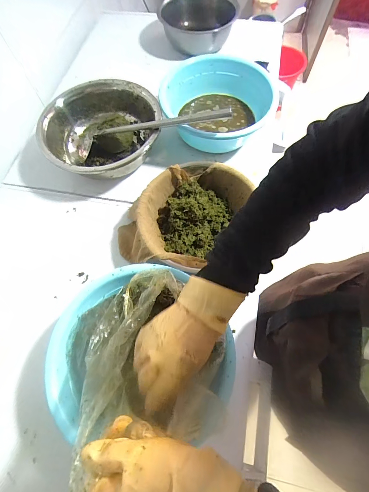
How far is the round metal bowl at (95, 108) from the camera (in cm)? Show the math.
Edge pixels: (36, 130), (159, 130)
Physical size ≈ 36.7 cm
Apparent size = 159 - 36 = 123 px
Focal length ≈ 260 px
Depth = focal length · physical size / apparent size = 260 · 36.7 / 123 = 77.6 cm
